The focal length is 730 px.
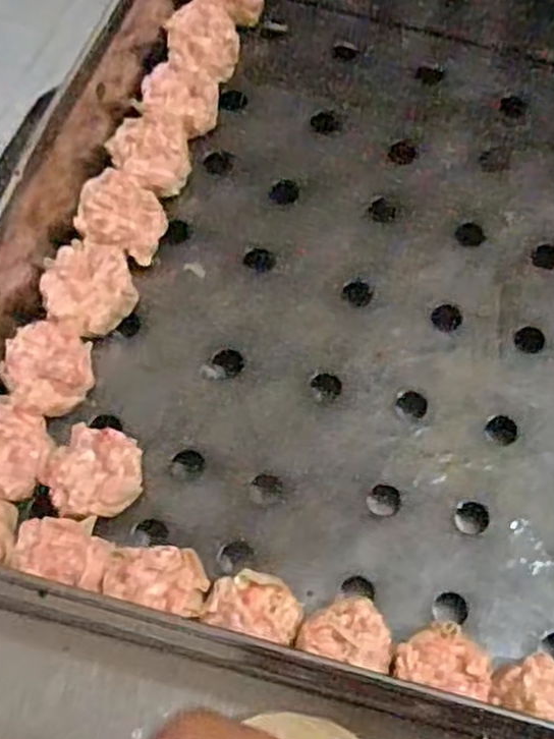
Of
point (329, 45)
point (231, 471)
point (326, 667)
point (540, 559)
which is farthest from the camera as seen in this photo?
point (329, 45)

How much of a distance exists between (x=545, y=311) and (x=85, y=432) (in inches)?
9.41

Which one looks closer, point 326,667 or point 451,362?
point 326,667

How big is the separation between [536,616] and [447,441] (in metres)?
0.095

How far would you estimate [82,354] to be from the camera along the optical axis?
36.6cm

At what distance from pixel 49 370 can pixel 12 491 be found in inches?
2.30

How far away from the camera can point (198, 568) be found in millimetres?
313

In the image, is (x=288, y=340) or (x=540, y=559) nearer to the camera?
(x=540, y=559)

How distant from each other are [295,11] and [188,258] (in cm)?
17.9

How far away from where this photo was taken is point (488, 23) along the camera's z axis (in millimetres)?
464

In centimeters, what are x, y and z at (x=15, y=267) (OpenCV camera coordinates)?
(-12.5, -4.7, 39.0)

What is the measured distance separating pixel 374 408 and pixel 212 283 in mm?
111

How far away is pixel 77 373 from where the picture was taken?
35.9cm

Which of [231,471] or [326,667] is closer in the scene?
[326,667]

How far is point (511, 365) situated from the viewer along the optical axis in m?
0.368

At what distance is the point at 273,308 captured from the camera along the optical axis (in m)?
0.397

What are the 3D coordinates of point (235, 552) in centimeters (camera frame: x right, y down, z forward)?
(-1.9, 8.5, 33.2)

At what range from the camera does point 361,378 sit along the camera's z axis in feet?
1.220

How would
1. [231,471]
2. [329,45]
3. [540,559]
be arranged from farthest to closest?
[329,45] > [231,471] > [540,559]

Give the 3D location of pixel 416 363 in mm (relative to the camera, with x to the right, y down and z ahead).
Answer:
(72, -2, 373)

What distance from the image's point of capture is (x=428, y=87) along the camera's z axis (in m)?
0.450

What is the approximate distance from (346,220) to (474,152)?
0.285 feet

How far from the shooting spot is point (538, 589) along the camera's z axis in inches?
12.36
